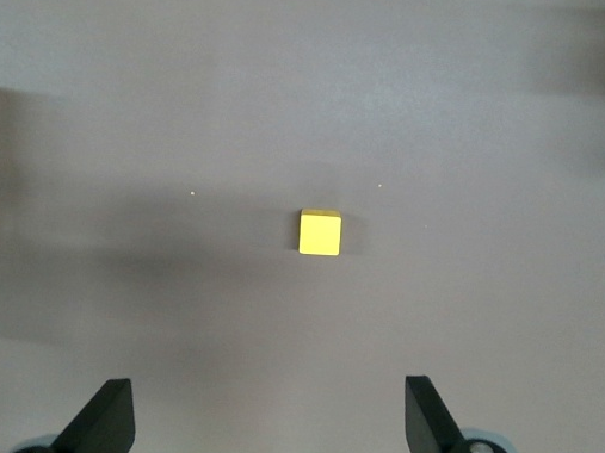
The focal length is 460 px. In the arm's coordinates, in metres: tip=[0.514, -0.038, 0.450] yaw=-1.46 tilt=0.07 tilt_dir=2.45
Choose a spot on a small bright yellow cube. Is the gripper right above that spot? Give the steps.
Small bright yellow cube: pixel (319, 224)
Where the gripper would land: (305, 210)
Offset right in the picture ≈ 0.017 m
Offset up in the picture ≈ -0.015 m
Picture right, in the arm's axes = (cos(yaw), sin(yaw)) = (cos(-1.46), sin(-1.46)) = (0.111, -0.994)
Picture up, in the arm's axes = (-sin(yaw), cos(yaw)) = (0.994, 0.111)
Move = offset right · picture right + offset up · picture up = 0.017 · (0.111, -0.994) + (-0.015) · (0.994, 0.111) = (-0.013, -0.019) m
New position = tip + move = (0.514, -0.038) + (-0.013, -0.019) = (0.501, -0.057) m
Length of the move = √((-0.013)² + (-0.019)²) = 0.023 m
Lined up (within 0.02 m)? 0.023 ≥ 0.02, so no
